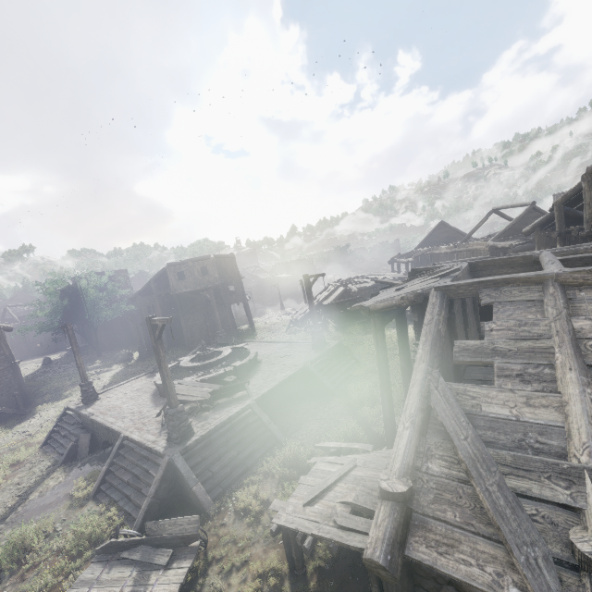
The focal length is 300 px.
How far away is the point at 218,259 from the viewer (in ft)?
110

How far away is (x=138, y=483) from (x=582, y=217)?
26.6 meters

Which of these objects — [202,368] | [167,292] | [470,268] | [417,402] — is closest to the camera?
[417,402]

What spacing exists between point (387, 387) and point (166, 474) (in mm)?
7985

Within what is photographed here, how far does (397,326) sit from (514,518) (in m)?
8.07

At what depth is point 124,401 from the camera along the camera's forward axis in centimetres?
1644

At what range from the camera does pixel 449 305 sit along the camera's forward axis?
27.8 feet

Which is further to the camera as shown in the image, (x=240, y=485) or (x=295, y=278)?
(x=295, y=278)

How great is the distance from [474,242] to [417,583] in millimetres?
30213

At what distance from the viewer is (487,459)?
4793mm

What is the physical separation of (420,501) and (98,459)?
15178mm

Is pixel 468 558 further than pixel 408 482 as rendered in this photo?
No

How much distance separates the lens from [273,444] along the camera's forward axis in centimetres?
1205

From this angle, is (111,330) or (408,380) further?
(111,330)

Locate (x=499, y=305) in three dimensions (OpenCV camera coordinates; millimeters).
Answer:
(4875, 232, 7074)

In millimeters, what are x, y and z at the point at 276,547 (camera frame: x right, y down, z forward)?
(-526, 6638, 7824)

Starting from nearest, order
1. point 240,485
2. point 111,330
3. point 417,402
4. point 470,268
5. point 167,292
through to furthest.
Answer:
point 417,402 → point 240,485 → point 470,268 → point 167,292 → point 111,330

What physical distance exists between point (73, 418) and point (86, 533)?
9.17 m

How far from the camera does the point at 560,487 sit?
413 cm

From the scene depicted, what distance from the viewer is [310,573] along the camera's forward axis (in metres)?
6.98

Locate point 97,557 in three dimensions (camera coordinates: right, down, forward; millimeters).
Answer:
(-5281, 6956, 7879)

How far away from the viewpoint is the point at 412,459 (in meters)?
5.34

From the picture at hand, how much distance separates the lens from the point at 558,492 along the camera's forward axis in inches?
161
